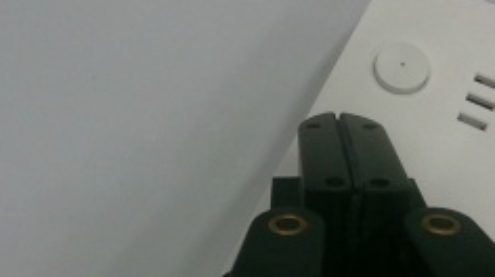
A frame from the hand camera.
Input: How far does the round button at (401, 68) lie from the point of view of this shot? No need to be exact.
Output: approx. 12 centimeters
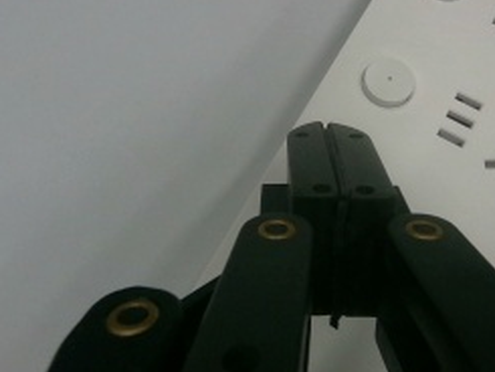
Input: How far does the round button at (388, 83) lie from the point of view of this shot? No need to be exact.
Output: approx. 13 centimeters
